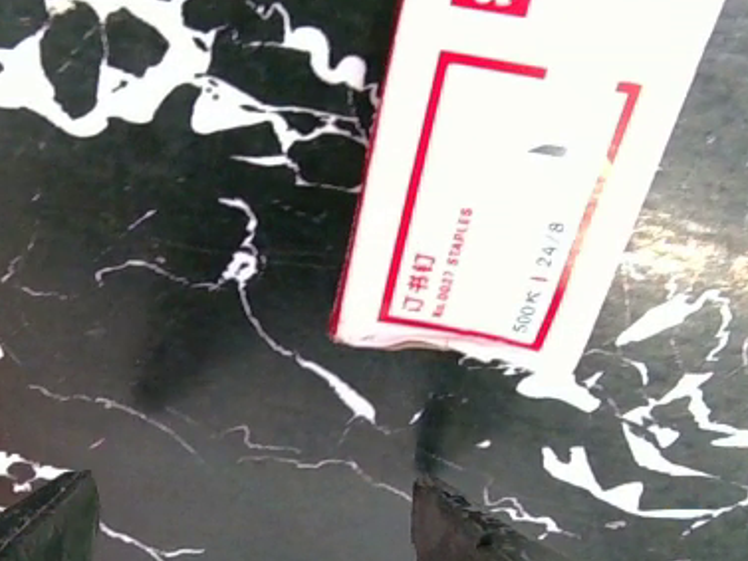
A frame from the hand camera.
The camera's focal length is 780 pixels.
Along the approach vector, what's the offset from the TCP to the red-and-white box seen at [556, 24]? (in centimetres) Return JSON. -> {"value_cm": 1.7}
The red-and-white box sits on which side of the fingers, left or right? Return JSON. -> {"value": "right"}
